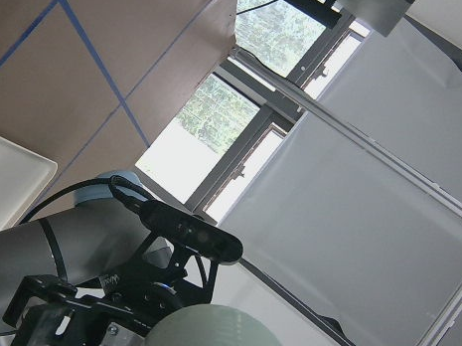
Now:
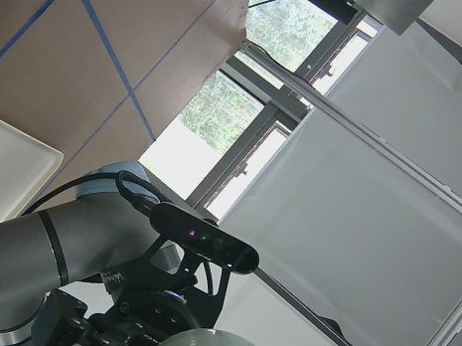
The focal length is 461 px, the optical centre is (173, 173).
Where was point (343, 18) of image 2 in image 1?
[328, 22]
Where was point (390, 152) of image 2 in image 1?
[380, 152]
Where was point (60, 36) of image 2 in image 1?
[49, 52]
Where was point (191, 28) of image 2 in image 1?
[179, 37]
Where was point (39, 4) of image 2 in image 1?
[27, 24]
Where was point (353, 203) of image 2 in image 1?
[350, 202]
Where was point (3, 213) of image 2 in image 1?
[1, 222]
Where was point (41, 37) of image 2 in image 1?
[30, 54]
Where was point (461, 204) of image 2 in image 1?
[451, 201]
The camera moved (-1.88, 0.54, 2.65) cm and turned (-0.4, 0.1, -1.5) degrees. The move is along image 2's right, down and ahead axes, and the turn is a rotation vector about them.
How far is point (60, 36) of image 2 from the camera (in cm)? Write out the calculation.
Match in image 1: (49, 52)
Lens distortion: small
With the camera's turn undone = (49, 52) rotated by (0.4, -0.1, 1.5) degrees = (51, 45)
Disparity in x = 51 − 60 = -9 px, too small to triangulate
Depth ≈ 61.8 cm
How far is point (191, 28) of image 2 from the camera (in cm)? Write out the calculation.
Match in image 1: (179, 37)
Lens distortion: small
With the camera's turn undone = (179, 37) rotated by (0.4, -0.1, 1.5) degrees = (182, 34)
Disparity in x = 182 − 191 = -9 px, too small to triangulate
Depth ≈ 96.7 cm
